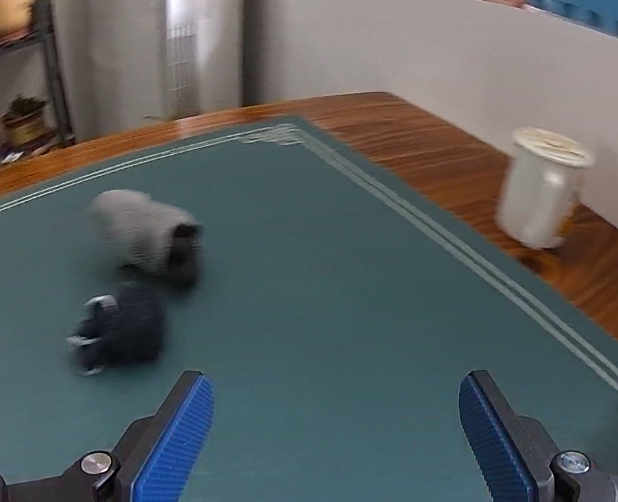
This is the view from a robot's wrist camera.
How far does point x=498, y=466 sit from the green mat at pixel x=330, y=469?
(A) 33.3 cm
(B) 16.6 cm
B
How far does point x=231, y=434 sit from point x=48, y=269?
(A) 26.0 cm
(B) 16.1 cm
A
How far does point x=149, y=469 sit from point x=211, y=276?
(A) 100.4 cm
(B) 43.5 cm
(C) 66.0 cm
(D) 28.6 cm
D
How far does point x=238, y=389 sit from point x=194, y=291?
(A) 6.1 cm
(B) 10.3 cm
B
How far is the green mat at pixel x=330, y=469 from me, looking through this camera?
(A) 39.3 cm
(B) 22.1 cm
B
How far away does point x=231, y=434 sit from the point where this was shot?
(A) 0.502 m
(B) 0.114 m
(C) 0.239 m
C
